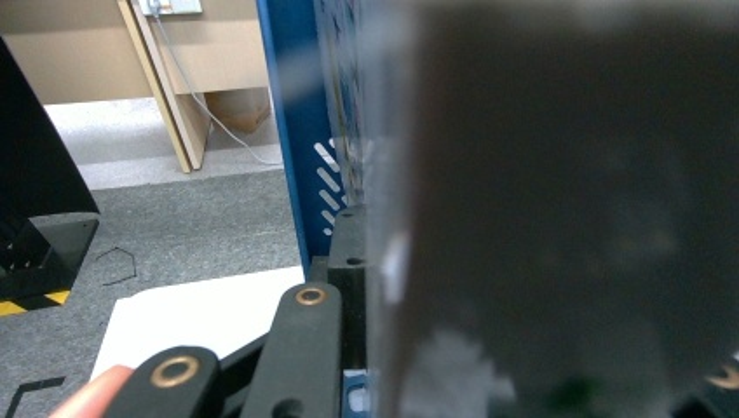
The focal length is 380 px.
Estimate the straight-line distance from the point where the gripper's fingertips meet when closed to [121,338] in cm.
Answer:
27.7

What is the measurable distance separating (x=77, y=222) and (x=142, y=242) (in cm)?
25.1

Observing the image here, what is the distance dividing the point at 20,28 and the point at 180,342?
4.458 ft

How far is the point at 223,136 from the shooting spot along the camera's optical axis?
1743mm

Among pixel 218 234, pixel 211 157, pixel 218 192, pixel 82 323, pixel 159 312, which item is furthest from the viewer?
pixel 211 157

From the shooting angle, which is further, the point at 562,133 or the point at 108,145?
the point at 108,145

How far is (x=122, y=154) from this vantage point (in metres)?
1.642

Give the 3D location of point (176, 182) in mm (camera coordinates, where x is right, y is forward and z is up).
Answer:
(-759, 1490, 109)

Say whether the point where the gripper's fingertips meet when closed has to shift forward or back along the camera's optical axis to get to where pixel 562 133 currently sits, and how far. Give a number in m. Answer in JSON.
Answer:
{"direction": "back", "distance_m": 0.077}

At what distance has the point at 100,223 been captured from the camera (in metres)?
1.315

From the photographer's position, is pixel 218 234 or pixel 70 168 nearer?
pixel 70 168

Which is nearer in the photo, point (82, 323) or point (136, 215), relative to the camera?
point (82, 323)

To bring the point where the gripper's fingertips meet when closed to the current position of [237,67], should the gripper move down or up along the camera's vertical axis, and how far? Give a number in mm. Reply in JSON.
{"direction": "up", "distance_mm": 508}

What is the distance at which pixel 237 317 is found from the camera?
301 mm

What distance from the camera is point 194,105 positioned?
5.025ft

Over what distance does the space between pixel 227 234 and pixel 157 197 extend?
0.367 metres

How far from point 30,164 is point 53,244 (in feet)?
1.012

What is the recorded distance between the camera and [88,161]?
1598 mm

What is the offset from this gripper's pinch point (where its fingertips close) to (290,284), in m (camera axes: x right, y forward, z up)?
(-0.078, 0.215, -0.058)

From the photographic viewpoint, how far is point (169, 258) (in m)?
1.199

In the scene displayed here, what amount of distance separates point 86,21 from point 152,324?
1.259 m

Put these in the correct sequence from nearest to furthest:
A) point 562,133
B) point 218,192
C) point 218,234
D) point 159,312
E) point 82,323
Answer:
point 562,133, point 159,312, point 82,323, point 218,234, point 218,192

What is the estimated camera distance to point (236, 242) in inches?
49.25

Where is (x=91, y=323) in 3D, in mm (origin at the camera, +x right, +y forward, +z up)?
(-760, 1027, -312)

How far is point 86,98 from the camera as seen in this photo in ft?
4.194

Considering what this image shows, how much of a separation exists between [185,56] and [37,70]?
1.464ft

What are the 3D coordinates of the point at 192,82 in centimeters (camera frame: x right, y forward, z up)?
(-62.3, 133.0, 44.9)
